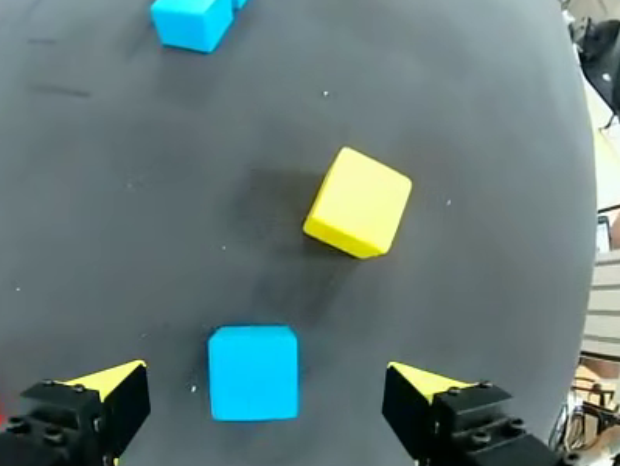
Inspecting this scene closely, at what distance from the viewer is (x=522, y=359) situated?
152 mm

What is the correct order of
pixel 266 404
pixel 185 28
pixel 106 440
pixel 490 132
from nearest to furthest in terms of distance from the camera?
pixel 106 440
pixel 266 404
pixel 185 28
pixel 490 132

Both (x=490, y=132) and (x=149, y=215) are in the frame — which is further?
(x=490, y=132)

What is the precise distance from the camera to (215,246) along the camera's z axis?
13.5 centimetres

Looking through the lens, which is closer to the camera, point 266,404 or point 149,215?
point 266,404

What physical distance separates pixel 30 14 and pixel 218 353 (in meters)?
0.28

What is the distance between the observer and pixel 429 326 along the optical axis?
14.5 cm

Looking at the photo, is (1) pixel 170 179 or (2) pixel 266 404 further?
(1) pixel 170 179

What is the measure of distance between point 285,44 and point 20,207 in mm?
167

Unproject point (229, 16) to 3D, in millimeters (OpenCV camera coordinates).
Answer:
(-39, -119, 146)

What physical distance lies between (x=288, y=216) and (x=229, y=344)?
62 mm

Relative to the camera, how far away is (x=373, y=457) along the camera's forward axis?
0.13 metres

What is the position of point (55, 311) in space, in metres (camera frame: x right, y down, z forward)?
(-0.119, 0.037, 0.117)

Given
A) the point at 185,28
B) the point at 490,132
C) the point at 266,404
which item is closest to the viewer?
the point at 266,404

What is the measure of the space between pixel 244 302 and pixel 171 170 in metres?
0.07

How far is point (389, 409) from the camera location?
98 mm

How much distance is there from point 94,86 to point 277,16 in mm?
111

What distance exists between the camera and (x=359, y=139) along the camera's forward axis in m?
0.15

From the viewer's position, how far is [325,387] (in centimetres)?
13.3

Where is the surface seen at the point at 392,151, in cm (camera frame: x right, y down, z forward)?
(4.1, -4.0, 15.5)

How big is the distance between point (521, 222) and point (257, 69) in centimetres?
16.9

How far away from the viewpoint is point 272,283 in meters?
0.14

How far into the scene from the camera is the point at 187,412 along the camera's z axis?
12.1 centimetres
